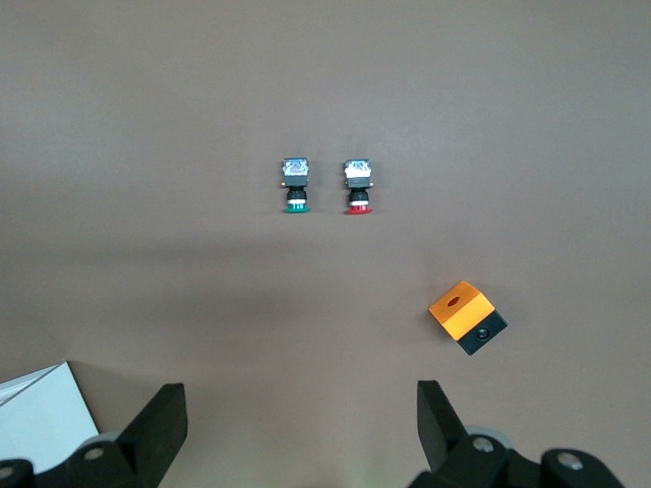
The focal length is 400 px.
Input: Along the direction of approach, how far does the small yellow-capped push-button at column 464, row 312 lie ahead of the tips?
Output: About 37.7 centimeters
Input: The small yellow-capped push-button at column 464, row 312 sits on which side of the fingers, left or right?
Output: Right
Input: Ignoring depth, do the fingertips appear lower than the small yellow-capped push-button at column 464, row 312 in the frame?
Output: Yes
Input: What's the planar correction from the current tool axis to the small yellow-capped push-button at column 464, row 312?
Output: Right 20.5 centimeters / down 7.8 centimeters
